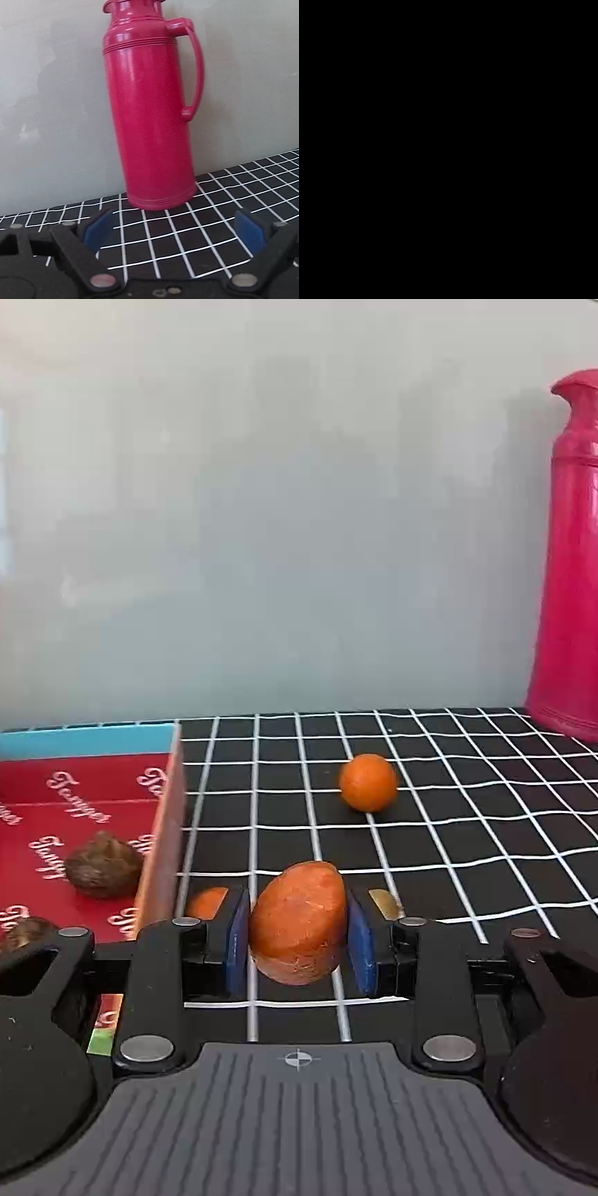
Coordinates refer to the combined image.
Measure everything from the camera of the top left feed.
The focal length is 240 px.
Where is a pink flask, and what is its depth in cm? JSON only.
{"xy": [148, 103], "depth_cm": 35.9}
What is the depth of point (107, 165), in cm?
47.9
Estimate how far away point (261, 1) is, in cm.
46.5
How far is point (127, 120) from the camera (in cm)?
37.5
